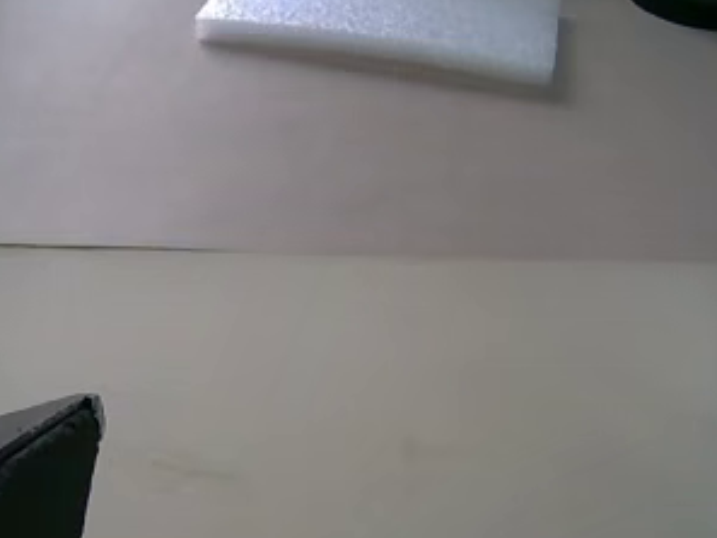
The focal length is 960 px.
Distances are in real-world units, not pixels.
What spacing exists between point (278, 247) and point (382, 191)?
0.049 m

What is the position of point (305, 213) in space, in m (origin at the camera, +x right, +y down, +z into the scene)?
(-0.018, -0.018, 0.315)

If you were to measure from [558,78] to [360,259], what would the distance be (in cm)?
15.6

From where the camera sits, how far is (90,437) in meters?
0.099

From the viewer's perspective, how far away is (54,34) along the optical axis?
1.312ft

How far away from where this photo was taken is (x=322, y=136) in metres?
0.355

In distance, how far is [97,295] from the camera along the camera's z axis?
27.4 cm

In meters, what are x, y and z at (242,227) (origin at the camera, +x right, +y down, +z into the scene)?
(-0.037, -0.013, 0.306)

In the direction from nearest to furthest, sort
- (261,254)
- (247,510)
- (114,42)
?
(247,510)
(261,254)
(114,42)

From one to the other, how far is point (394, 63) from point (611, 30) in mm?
112

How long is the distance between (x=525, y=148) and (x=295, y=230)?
10.2cm

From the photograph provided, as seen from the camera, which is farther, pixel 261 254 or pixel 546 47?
pixel 546 47

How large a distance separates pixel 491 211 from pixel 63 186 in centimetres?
14.1

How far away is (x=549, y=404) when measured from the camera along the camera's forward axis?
0.813ft

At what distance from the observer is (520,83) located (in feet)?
1.310

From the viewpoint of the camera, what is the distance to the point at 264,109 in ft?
1.199

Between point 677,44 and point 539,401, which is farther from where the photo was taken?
point 677,44

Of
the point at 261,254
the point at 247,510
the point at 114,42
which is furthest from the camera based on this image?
the point at 114,42

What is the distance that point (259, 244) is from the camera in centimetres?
29.9

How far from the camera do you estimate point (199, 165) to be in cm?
33.2

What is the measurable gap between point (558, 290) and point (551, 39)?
16.6 centimetres

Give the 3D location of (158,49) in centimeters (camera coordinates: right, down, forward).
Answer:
(-8.2, -8.9, 39.8)
